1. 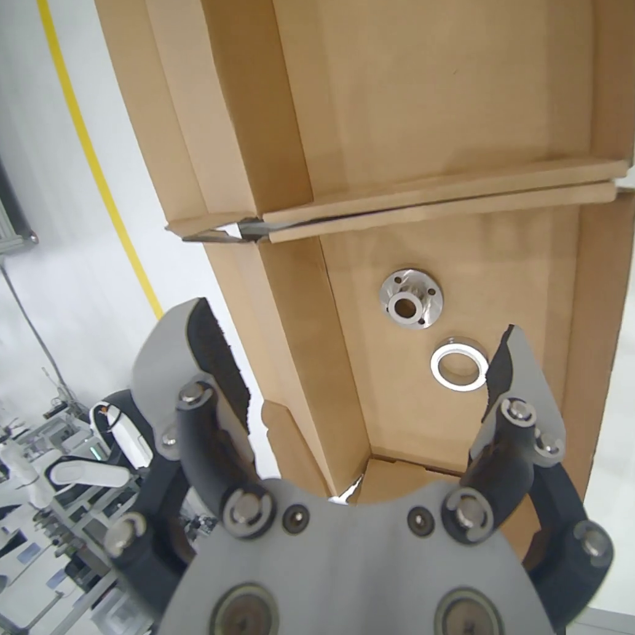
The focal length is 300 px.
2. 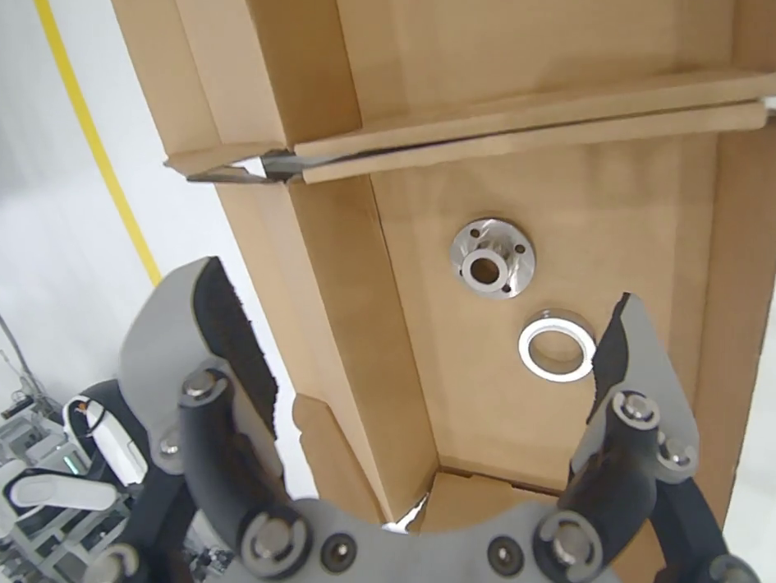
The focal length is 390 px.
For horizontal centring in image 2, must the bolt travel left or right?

Left.

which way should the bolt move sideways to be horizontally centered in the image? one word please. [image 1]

Left.

